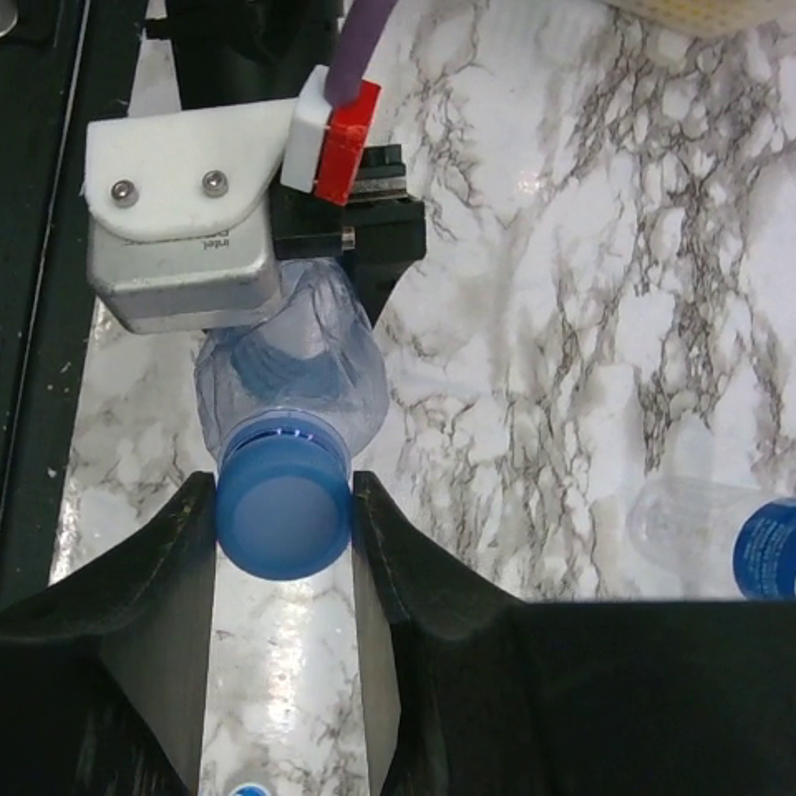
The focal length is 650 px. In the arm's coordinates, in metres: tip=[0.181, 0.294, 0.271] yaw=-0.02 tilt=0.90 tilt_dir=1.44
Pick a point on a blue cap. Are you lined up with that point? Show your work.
Blue cap: pixel (284, 498)
Spot straight below the gripper: (286, 487)
Offset right in the picture ≈ -0.001 m
Offset up in the picture ≈ -0.001 m
Picture right, in the arm's axes = (cos(yaw), sin(yaw)) = (cos(-0.02), sin(-0.02)) = (1.000, -0.020)
Picture up, in the arm's axes = (-sin(yaw), cos(yaw)) = (0.020, 1.000)
Move = offset right × picture right + offset up × picture up = -0.001 × (1.000, -0.020) + (-0.001) × (0.020, 1.000) = (-0.001, -0.001) m
New position = tip + move = (0.181, 0.294) + (-0.001, -0.001) = (0.180, 0.293) m
Distance to move = √((-0.001)² + (-0.001)²) = 0.001 m
Lined up (within 0.02 m)? 0.001 < 0.02, so yes
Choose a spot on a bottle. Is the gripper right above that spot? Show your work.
Bottle: pixel (292, 385)
Spot straight below the gripper: (286, 487)
Offset right in the picture ≈ 0.006 m
Offset up in the picture ≈ 0.024 m
Picture right, in the arm's axes = (cos(yaw), sin(yaw)) = (cos(-0.02), sin(-0.02)) = (1.000, -0.020)
Picture up, in the arm's axes = (-sin(yaw), cos(yaw)) = (0.020, 1.000)
Move = offset right × picture right + offset up × picture up = 0.006 × (1.000, -0.020) + 0.024 × (0.020, 1.000) = (0.006, 0.024) m
New position = tip + move = (0.181, 0.294) + (0.006, 0.024) = (0.187, 0.318) m
Distance to move = √(0.006² + 0.024²) = 0.025 m
Lined up (within 0.02 m)? 0.025 ≥ 0.02, so no
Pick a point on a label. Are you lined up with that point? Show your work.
Label: pixel (785, 556)
Spot straight below the gripper: (286, 487)
Offset right in the picture ≈ 0.255 m
Offset up in the picture ≈ -0.056 m
Picture right, in the arm's axes = (cos(yaw), sin(yaw)) = (cos(-0.02), sin(-0.02)) = (1.000, -0.020)
Picture up, in the arm's axes = (-sin(yaw), cos(yaw)) = (0.020, 1.000)
Move = offset right × picture right + offset up × picture up = 0.255 × (1.000, -0.020) + (-0.056) × (0.020, 1.000) = (0.254, -0.061) m
New position = tip + move = (0.181, 0.294) + (0.254, -0.061) = (0.435, 0.233) m
Distance to move = √(0.254² + (-0.061)²) = 0.261 m
Lined up (within 0.02 m)? 0.261 ≥ 0.02, so no
